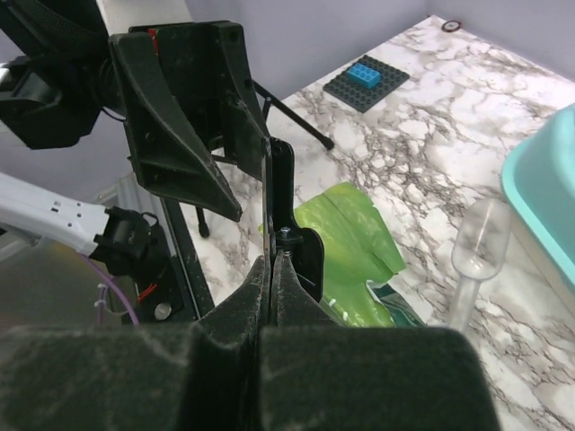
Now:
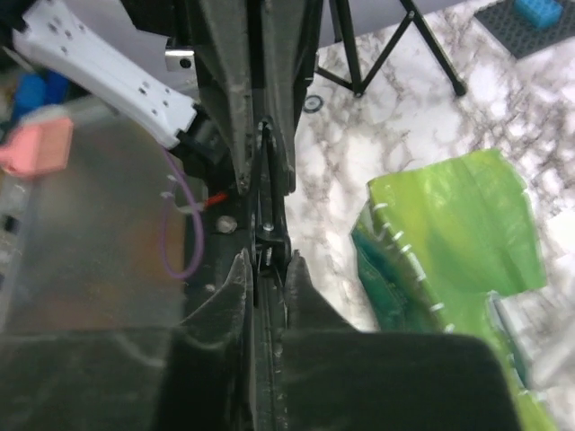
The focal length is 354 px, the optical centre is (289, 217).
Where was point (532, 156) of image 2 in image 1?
[395, 179]
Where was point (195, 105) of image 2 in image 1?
[107, 210]
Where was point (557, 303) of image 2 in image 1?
[446, 284]
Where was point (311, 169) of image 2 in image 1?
[228, 239]
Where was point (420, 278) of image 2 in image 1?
hidden
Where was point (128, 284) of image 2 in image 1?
hidden
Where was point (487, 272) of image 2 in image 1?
[363, 270]
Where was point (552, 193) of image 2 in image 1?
[417, 202]
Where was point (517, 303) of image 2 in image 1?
[419, 296]
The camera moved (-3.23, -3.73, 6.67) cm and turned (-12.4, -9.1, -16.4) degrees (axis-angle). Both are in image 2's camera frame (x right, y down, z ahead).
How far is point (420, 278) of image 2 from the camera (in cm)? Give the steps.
Match in image 1: hidden, so can't triangulate
Depth by eye ≈ 25.9 cm
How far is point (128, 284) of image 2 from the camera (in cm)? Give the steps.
Match in image 1: hidden, so can't triangulate
Depth by eye ≈ 56.6 cm
